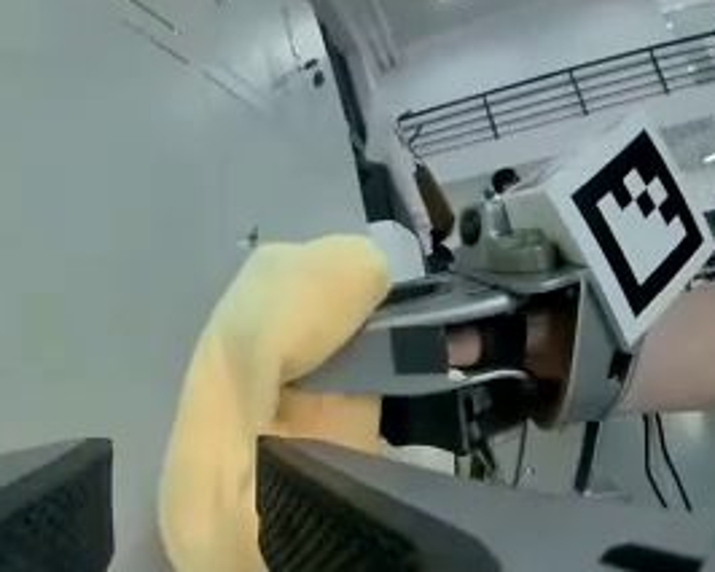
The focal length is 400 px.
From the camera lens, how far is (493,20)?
21.050 feet

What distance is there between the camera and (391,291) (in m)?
0.218

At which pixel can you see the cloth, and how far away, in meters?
(259, 379), 0.159 meters

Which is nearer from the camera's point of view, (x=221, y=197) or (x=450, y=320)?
(x=450, y=320)

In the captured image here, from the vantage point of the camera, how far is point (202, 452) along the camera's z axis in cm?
15.4

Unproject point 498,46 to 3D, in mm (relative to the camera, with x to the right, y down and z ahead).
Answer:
(2581, -3810, 6476)

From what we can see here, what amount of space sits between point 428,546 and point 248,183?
1.218 ft

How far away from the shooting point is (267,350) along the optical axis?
0.156 m

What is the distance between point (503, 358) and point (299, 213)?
39.0 cm

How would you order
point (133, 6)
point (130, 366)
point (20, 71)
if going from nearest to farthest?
point (20, 71) → point (130, 366) → point (133, 6)

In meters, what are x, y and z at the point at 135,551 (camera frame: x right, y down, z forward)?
(-0.116, 0.164, 0.197)

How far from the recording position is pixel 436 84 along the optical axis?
6.713m

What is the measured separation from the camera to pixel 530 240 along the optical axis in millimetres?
174

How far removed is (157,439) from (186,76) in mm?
297

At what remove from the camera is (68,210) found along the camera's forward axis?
0.174 m

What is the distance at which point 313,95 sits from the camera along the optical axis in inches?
27.77

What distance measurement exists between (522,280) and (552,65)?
25.755 feet

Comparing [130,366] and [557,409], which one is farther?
[130,366]
